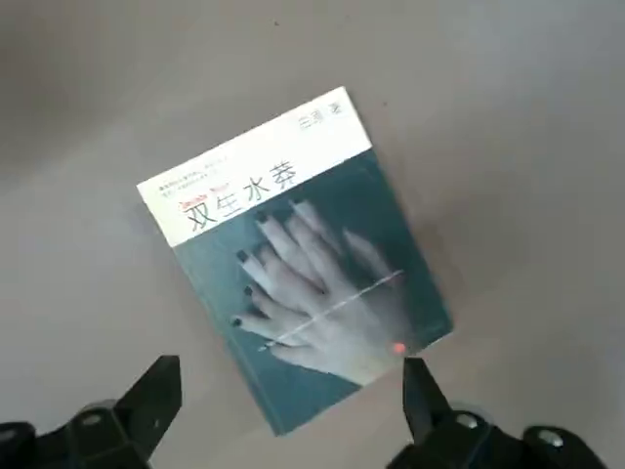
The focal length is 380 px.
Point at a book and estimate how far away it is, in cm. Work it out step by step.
Location: (285, 229)
Endpoints: (240, 136), (361, 386)
Apparent span = √((361 - 240)² + (386 - 136)²) = 278 px
Actual span ≈ 21.0 cm
Distance from the camera = focal length · actual span / apparent span = 380 · 21.0 / 278 = 28.7 cm
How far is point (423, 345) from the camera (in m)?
0.301
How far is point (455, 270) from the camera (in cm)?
31.4
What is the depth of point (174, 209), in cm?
26.7
